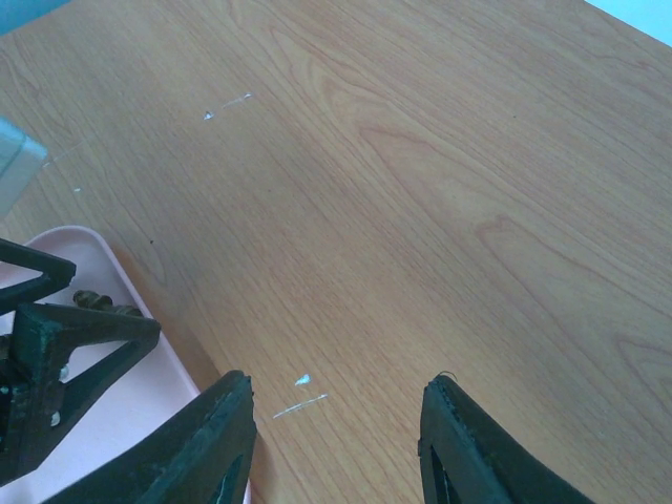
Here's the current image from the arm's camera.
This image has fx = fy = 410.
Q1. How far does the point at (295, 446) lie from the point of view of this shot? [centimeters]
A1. 20.6 cm.

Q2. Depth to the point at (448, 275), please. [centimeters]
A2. 23.5 cm.

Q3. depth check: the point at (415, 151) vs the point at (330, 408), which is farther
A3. The point at (415, 151).

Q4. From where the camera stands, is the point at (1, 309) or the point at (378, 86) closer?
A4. The point at (1, 309).

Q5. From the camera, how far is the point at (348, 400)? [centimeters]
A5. 21.3 cm.

